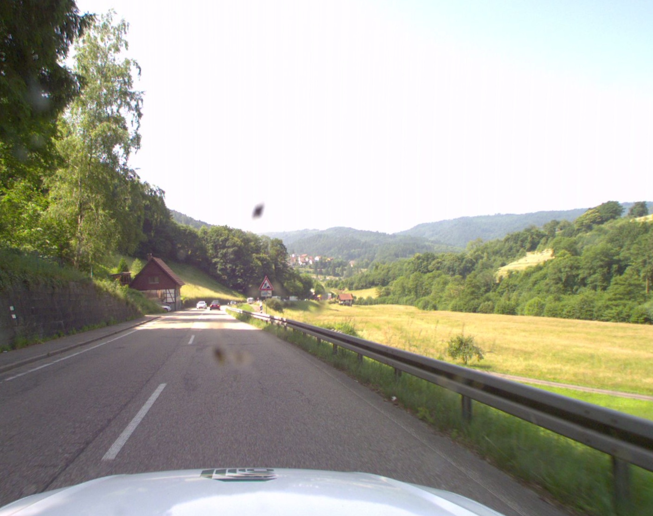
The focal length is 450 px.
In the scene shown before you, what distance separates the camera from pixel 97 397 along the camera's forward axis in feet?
20.9

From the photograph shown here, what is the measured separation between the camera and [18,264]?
556 inches

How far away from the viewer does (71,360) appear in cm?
1047

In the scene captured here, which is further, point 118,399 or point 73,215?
point 73,215

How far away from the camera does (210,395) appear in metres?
6.73

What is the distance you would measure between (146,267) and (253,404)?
212 ft

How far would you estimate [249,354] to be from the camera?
39.8ft

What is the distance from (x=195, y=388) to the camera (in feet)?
23.6

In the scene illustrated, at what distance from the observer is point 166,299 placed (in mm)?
66043

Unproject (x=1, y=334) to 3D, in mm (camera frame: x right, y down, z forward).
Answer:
(-9641, 2168, 11509)

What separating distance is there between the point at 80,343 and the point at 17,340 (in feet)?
8.25

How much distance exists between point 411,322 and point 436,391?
2.12m

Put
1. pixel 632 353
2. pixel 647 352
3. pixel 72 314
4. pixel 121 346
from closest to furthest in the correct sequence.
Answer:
pixel 121 346 → pixel 72 314 → pixel 632 353 → pixel 647 352

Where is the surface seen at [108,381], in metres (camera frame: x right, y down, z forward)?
(-4.13, 2.29, 7.68)

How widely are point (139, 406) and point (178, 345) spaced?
29.6 feet

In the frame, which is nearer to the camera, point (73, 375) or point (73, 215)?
point (73, 375)

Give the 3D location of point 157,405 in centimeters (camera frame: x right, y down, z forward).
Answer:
(-251, 215, 613)

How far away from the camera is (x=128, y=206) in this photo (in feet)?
102

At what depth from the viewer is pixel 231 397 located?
668 centimetres

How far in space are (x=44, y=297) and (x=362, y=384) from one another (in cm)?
1367

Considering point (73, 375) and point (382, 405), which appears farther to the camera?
point (73, 375)

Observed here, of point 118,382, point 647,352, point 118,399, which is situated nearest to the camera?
point 118,399

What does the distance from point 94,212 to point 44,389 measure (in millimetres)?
26454
